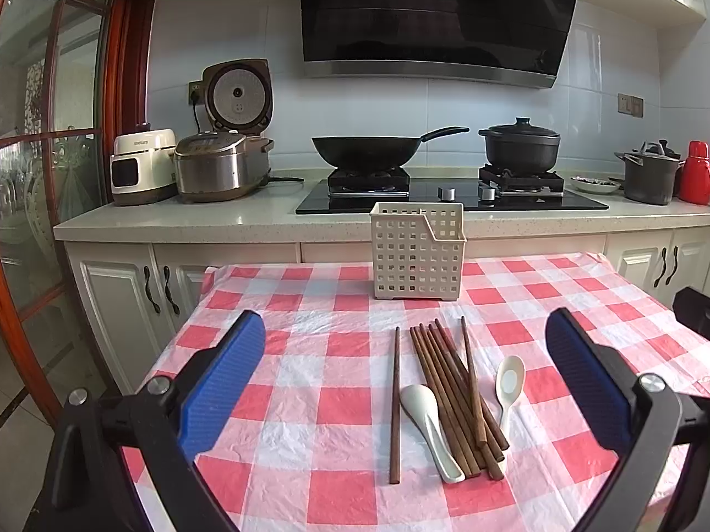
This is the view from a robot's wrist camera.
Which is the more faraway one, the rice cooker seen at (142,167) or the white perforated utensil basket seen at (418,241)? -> The rice cooker sits farther back.
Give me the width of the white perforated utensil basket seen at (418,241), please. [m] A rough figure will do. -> It measures about 0.14 m.
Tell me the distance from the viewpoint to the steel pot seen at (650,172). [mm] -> Somewhere near 870 mm.
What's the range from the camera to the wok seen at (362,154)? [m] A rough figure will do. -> It's roughly 0.84 m from the lens.
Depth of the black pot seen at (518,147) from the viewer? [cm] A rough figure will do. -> It's about 89 cm away.
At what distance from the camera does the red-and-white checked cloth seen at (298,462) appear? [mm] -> I'd estimate 238 mm.
